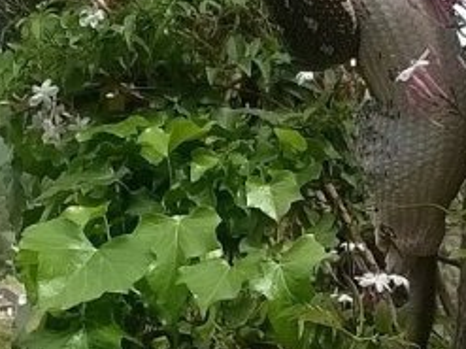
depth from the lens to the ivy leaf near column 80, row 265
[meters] I'd say 1.478 meters.
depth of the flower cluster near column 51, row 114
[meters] I'd say 1.631 meters.
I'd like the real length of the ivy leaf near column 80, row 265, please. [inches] Maybe 3.3 inches.
